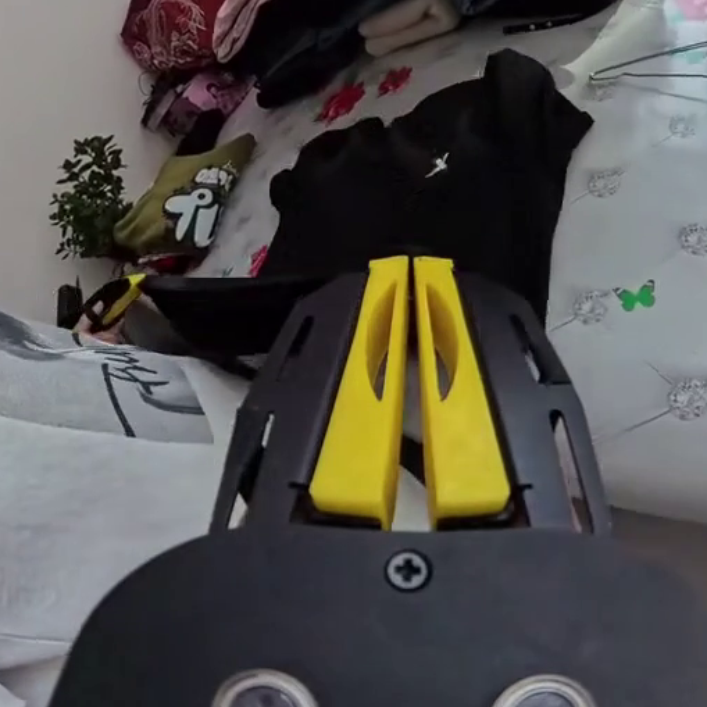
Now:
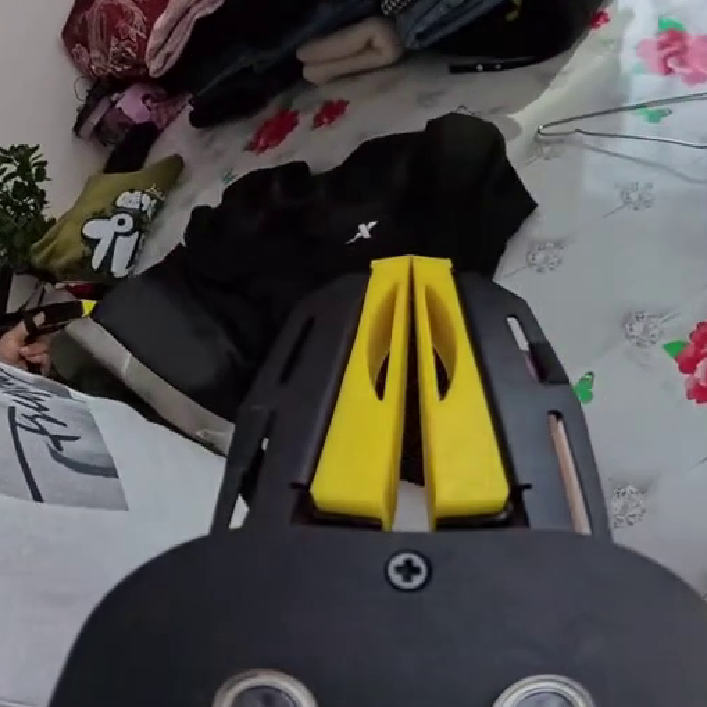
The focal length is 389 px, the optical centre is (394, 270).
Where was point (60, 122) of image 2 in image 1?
[128, 117]
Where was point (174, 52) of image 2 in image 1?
[240, 37]
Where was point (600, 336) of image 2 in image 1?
[659, 248]
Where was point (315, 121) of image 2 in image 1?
[381, 89]
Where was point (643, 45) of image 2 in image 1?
out of view
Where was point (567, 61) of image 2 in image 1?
[612, 15]
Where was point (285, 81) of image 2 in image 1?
[348, 57]
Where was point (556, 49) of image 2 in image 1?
[601, 4]
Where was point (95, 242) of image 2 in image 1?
[177, 216]
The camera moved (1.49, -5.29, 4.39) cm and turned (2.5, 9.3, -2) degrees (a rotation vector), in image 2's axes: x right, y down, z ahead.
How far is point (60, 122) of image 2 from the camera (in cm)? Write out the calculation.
In image 1: (128, 117)
Lens distortion: too large to triangulate
Depth ~ 119.1 cm
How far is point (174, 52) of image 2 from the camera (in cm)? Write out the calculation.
In image 1: (240, 37)
Lens distortion: too large to triangulate
Depth ~ 71.9 cm
